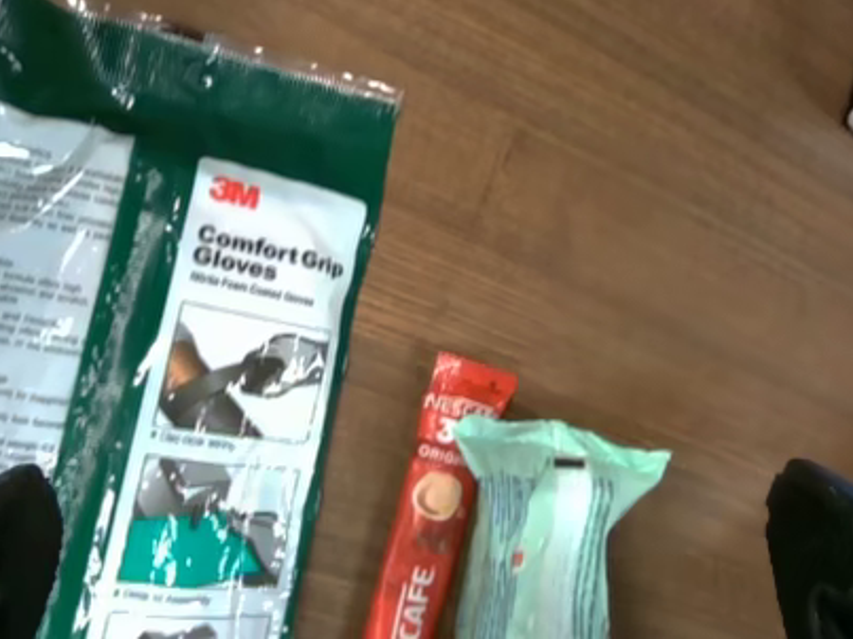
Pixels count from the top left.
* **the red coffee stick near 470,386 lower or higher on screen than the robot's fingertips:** higher
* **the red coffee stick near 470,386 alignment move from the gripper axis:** 1.9 cm right, then 8.0 cm down
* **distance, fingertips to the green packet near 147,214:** 15.1 cm
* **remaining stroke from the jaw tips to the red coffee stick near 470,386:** 13.5 cm
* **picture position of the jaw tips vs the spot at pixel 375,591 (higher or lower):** higher
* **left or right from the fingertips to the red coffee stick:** right
